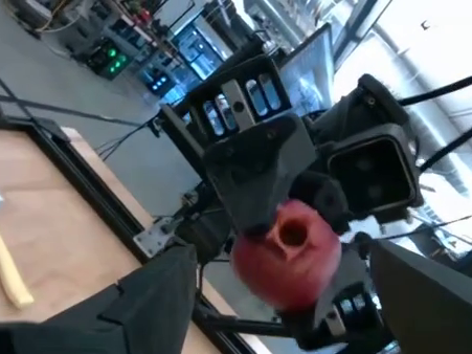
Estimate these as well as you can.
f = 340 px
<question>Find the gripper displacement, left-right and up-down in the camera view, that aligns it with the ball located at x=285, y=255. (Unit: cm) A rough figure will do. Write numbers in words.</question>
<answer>Right zero centimetres and down one centimetre</answer>
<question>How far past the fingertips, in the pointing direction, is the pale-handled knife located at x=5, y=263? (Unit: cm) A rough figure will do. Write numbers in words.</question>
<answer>Twenty-three centimetres</answer>
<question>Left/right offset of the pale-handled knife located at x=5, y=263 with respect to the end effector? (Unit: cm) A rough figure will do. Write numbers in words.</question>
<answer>Left twenty-nine centimetres</answer>
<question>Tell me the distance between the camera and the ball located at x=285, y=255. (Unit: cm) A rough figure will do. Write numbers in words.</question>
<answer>Thirteen centimetres</answer>
